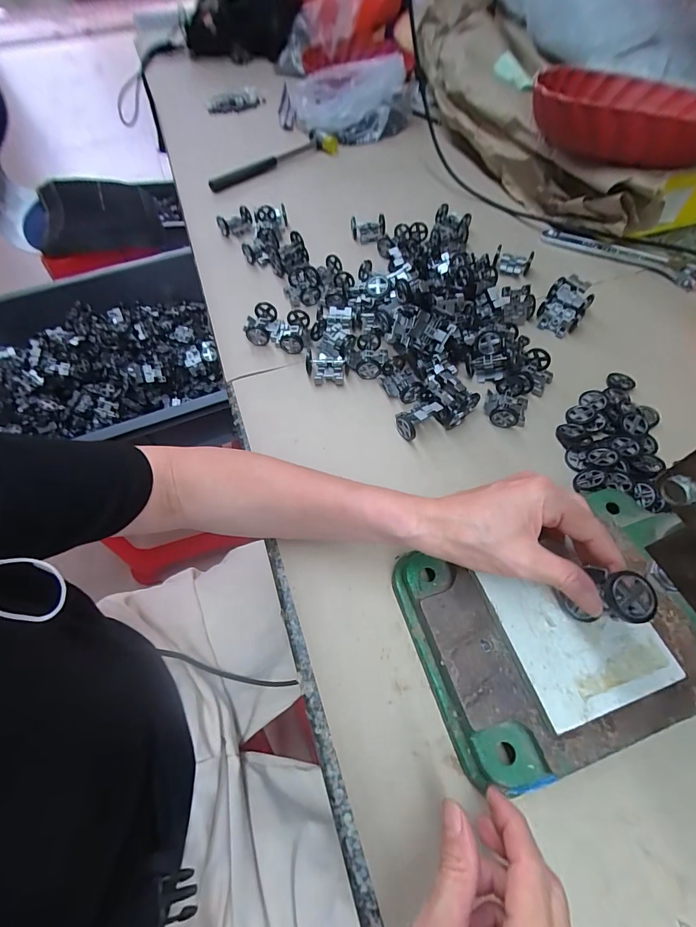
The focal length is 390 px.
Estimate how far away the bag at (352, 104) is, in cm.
75.9
